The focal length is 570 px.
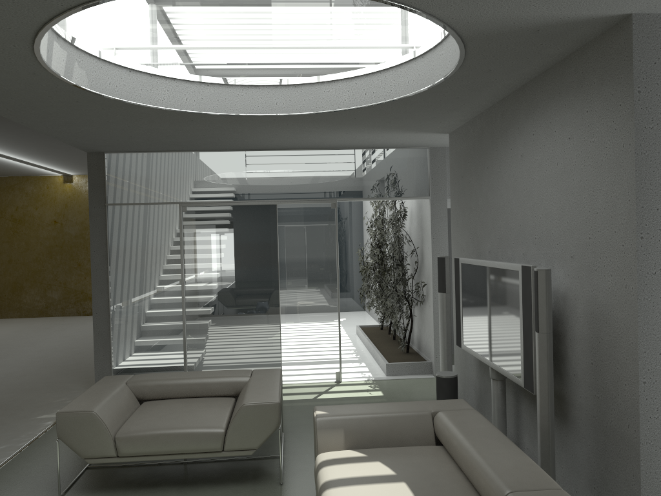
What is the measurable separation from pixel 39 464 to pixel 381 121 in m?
3.95

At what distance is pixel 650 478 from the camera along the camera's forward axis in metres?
2.78

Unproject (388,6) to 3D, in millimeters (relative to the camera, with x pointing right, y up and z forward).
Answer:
(333, 1372, 3258)

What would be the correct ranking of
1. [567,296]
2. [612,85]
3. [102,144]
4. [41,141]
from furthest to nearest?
[41,141]
[102,144]
[567,296]
[612,85]

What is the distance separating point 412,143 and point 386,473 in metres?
4.21

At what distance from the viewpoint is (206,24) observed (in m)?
3.46

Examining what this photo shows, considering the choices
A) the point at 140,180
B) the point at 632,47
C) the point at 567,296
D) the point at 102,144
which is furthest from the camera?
the point at 140,180

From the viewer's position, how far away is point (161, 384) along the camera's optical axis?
4535 millimetres

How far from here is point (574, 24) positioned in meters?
2.86

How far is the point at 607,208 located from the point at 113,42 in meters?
3.15

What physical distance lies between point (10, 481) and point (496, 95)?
14.8ft

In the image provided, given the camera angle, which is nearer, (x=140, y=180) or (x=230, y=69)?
(x=230, y=69)

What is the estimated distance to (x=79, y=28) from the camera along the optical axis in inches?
136

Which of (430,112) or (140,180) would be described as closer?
(430,112)

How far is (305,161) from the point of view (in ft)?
21.7

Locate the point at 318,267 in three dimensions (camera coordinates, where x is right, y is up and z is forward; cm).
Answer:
(-14, -23, 659)

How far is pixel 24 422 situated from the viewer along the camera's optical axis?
5418 mm

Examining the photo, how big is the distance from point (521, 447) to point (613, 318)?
1674 mm

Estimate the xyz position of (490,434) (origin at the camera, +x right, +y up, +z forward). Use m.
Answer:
(0.86, -1.00, 3.09)

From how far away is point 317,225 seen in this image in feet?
21.6

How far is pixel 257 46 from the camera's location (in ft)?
12.7

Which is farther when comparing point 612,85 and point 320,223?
point 320,223

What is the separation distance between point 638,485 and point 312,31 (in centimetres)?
311
